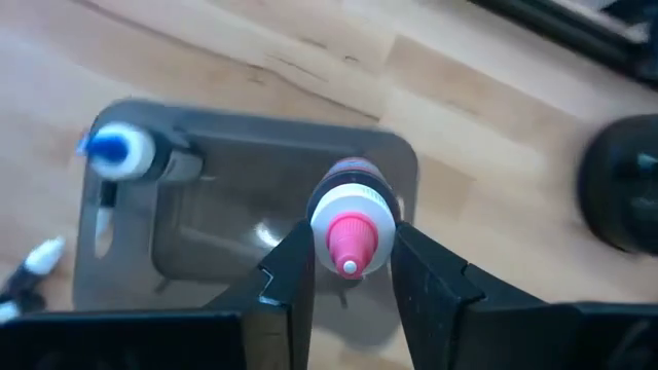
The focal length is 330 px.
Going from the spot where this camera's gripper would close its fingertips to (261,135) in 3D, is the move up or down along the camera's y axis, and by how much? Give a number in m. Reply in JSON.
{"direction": "up", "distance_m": 0.060}

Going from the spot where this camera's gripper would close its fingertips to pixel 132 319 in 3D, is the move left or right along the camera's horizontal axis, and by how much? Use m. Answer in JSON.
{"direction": "left", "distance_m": 0.030}

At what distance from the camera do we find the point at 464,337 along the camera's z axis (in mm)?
61

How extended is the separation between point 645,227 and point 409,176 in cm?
19.8

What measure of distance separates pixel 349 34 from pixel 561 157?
0.223 meters

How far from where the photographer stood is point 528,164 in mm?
301

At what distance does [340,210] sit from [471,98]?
0.247 meters

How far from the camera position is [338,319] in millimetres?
289

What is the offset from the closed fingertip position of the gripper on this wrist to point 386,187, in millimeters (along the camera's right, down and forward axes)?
(9, -18, 4)

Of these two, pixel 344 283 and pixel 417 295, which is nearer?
pixel 417 295

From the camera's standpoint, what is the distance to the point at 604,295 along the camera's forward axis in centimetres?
30.6

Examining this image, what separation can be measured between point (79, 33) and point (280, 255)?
302mm

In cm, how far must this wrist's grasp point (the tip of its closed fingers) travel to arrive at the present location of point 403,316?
2.7

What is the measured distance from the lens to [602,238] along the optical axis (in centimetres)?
30.4

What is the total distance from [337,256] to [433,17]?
277 mm

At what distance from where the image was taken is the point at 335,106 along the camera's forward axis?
0.287m

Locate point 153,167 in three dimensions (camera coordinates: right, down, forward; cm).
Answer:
(-10.0, -1.0, 19.2)

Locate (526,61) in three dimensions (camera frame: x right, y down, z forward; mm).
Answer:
(180, -112, 299)

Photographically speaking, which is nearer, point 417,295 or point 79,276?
point 417,295

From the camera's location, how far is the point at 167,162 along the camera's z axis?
20.3 centimetres

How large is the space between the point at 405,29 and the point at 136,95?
0.234 metres

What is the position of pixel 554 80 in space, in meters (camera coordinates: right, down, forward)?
(0.207, -0.095, 0.301)

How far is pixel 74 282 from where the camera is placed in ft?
0.894

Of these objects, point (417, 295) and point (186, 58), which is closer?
point (417, 295)

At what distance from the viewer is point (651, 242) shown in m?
0.278
